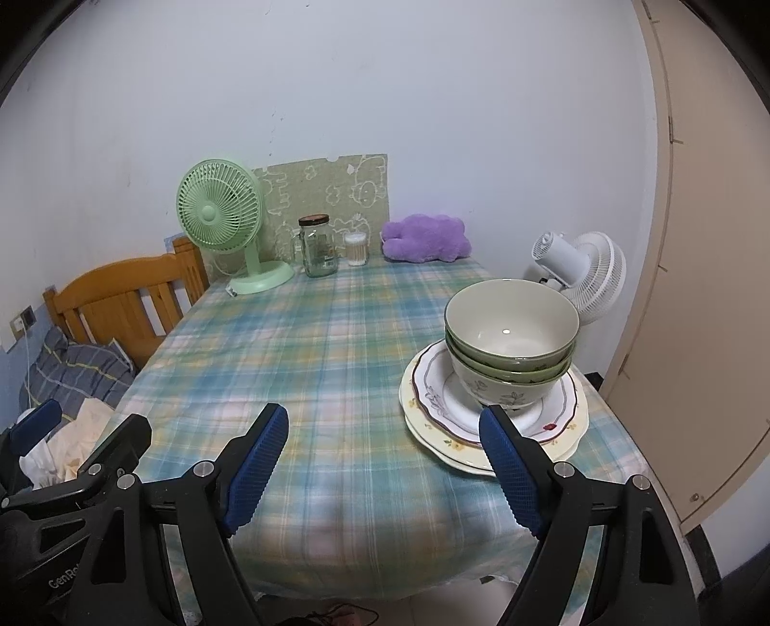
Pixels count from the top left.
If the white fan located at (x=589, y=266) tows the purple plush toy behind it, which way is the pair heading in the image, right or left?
Right

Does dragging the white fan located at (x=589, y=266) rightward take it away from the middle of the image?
Yes

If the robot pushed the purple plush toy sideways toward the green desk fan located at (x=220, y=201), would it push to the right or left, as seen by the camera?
Left

